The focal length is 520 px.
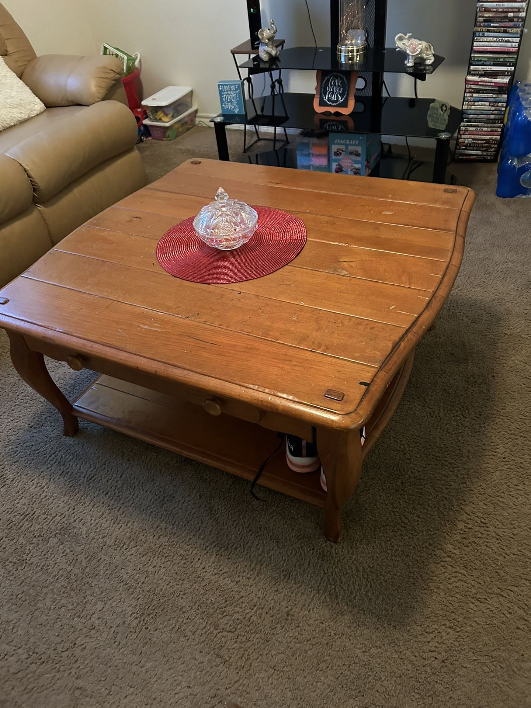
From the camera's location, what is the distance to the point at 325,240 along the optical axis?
1.31 metres

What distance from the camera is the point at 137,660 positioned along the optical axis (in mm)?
1040

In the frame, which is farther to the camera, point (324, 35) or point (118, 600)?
point (324, 35)

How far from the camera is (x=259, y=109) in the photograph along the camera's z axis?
8.32ft

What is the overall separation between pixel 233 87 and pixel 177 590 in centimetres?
210

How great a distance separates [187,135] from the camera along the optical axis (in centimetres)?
317

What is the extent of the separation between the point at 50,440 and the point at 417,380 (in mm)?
1079

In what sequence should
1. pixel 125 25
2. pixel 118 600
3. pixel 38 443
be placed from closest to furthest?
pixel 118 600 → pixel 38 443 → pixel 125 25

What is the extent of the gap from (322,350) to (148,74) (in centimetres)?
297

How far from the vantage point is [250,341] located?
41.0 inches

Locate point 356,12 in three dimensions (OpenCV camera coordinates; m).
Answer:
(0.38, -1.43, 2.18)

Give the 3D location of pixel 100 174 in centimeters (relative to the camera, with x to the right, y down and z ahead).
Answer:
(-74, -81, 234)

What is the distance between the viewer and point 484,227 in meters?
2.10

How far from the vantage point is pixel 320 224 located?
1377mm

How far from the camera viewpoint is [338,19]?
226 cm

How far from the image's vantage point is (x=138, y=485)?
4.46 ft

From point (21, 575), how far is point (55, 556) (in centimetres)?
8

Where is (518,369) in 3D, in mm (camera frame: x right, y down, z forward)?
(737, 46, 1518)

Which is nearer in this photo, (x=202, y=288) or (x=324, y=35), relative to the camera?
(x=202, y=288)

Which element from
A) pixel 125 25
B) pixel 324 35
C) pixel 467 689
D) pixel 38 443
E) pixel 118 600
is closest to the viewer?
pixel 467 689

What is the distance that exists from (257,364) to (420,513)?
1.87 ft

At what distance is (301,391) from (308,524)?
0.45 meters
